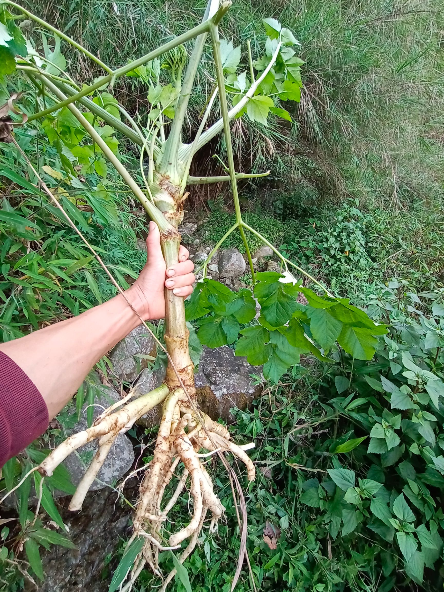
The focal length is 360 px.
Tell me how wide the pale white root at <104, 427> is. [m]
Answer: 0.020 m.
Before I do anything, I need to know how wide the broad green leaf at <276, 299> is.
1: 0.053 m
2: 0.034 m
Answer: 1
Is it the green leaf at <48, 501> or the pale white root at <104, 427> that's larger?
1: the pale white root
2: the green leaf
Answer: 1
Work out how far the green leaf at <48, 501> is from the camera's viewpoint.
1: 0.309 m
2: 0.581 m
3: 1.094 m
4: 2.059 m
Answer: 2
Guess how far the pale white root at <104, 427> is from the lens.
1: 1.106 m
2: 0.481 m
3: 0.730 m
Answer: 2
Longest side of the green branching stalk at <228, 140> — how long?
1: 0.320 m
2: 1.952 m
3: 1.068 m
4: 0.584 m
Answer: 1
